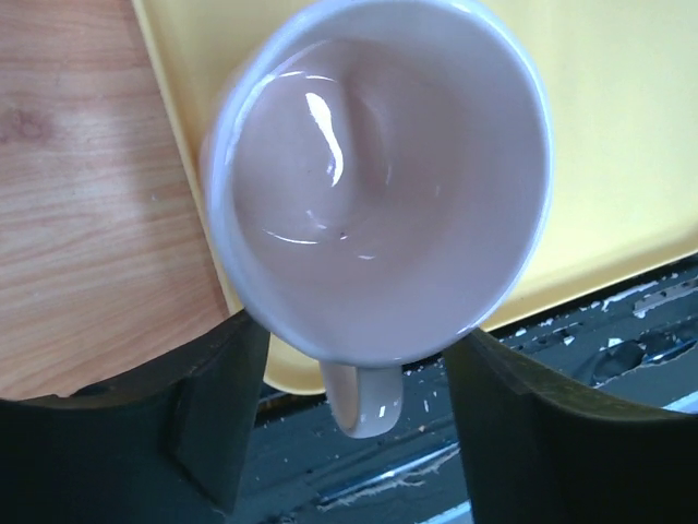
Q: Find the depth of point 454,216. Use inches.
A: 5.5 in
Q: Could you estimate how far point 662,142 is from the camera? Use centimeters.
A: 24.0 cm
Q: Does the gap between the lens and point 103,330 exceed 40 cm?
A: No
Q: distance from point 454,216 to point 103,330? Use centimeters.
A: 14.4 cm
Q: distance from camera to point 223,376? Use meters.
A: 0.102 m
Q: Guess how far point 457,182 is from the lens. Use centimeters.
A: 14.0 cm
